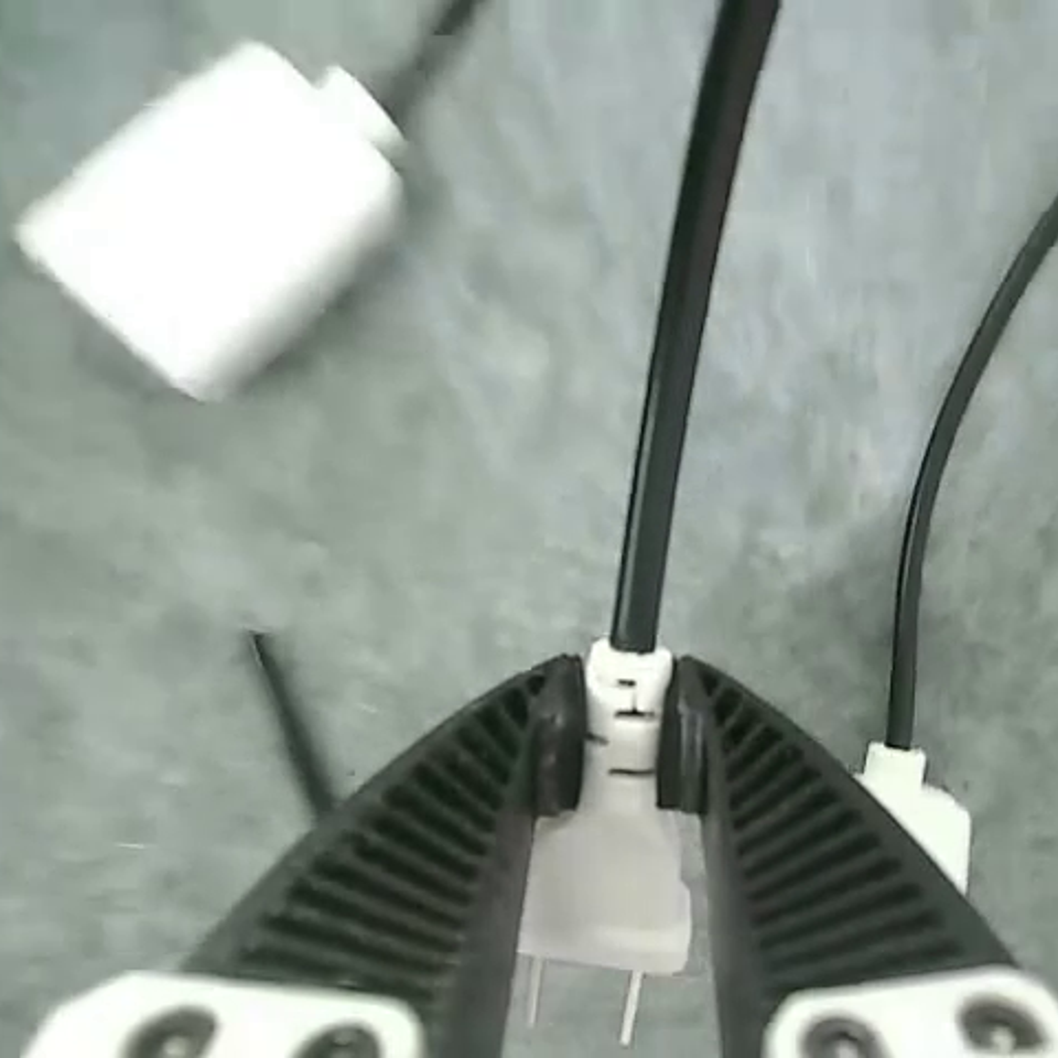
the outlet measured length: 6.3cm.
camera range to the white plug: 12.6cm.
d(the outlet at pixel (212, 210), the white plug at pixel (609, 884)): 12.9cm.
